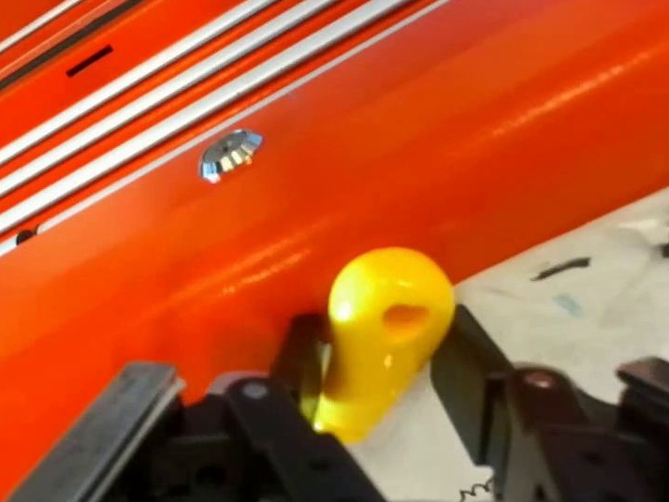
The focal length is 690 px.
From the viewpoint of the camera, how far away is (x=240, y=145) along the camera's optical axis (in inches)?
8.19

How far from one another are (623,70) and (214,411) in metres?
0.116

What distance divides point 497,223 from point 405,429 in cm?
5.8

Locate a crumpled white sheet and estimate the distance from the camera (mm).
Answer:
[606, 328], 177 mm

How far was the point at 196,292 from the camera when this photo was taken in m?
0.171

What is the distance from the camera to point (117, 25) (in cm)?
43.9

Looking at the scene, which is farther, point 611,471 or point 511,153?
point 511,153

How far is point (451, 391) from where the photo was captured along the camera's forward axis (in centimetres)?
15.3

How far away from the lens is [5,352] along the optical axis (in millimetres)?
183

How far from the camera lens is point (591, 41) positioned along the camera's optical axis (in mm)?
169

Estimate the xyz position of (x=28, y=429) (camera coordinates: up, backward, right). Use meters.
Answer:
(-0.049, -0.181, -0.085)

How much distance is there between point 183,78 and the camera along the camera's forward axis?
1.081 feet

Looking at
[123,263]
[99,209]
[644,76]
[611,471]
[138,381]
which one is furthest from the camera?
[99,209]

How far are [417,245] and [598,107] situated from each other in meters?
0.050

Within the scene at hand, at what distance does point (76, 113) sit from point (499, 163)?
0.911ft

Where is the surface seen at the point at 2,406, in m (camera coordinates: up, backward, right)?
(-0.043, -0.179, -0.091)

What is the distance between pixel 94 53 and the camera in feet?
1.453

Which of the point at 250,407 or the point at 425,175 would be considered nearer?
the point at 250,407
